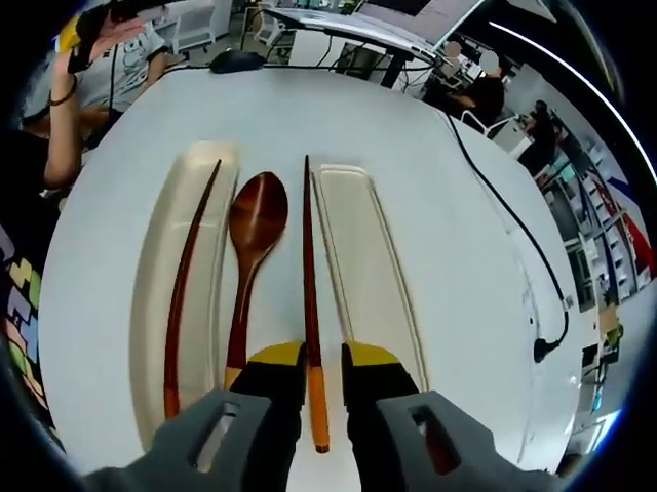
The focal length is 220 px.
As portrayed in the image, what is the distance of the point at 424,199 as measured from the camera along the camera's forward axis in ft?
0.684

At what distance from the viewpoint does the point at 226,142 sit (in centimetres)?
17.5

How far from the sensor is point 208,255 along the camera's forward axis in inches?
5.03

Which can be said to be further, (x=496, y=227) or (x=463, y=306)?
(x=496, y=227)

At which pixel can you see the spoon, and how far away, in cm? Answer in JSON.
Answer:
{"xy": [253, 231], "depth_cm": 13.1}

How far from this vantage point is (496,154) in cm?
40.6

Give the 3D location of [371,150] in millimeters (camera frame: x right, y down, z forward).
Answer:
(50, -106, 221)

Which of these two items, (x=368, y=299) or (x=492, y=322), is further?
(x=492, y=322)

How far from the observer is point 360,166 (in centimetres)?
20.3

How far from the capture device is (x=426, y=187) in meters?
0.220

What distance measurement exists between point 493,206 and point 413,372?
0.283m

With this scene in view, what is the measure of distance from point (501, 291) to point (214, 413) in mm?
280

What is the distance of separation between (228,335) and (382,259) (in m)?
0.120

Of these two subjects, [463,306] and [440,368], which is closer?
[440,368]

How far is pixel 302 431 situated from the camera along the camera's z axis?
0.310 ft

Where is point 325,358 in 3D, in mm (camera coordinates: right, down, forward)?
(0, 70, 120)

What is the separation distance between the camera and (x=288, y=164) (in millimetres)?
180

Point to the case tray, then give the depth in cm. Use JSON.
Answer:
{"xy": [164, 265], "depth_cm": 11.5}

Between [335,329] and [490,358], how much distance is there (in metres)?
0.169
